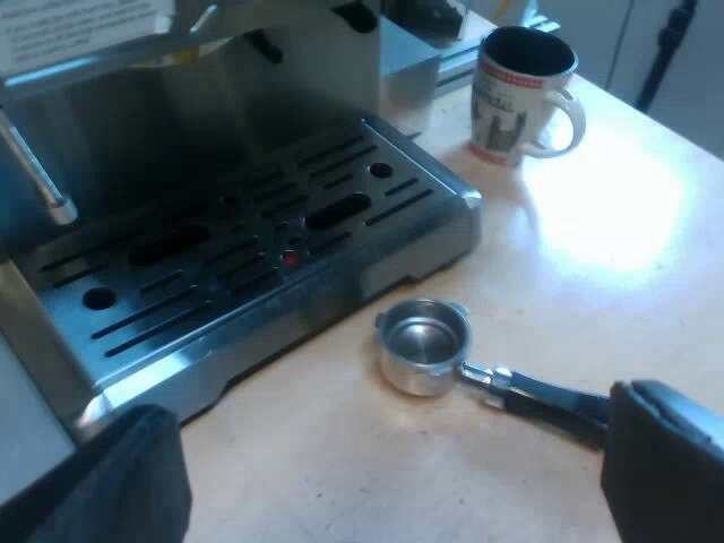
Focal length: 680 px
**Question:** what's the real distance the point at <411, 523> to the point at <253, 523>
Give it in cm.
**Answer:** Around 8.8 centimetres, point to point.

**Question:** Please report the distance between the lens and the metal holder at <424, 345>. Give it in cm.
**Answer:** Its depth is about 45.6 centimetres.

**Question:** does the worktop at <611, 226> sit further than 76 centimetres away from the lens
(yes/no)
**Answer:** No.

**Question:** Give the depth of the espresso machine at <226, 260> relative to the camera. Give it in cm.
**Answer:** The camera is 43.0 centimetres from the espresso machine at <226, 260>.

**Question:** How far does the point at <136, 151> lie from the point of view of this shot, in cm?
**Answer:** Around 43.2 centimetres.

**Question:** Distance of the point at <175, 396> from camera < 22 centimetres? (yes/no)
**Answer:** No.

